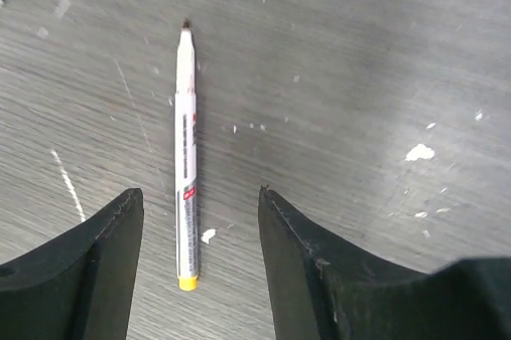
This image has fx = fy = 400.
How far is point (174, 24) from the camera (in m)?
0.188
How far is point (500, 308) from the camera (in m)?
0.032
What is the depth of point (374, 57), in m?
0.171
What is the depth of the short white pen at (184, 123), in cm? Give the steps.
Physical span ≈ 13.6 cm
Opposite edges: (183, 22), (188, 290)
Apparent span = √((188 − 183)² + (290 − 22)²) = 268 px
Distance from the camera = focal length × physical span ÷ apparent span = 400 × 13.6 ÷ 268 = 20.3 cm
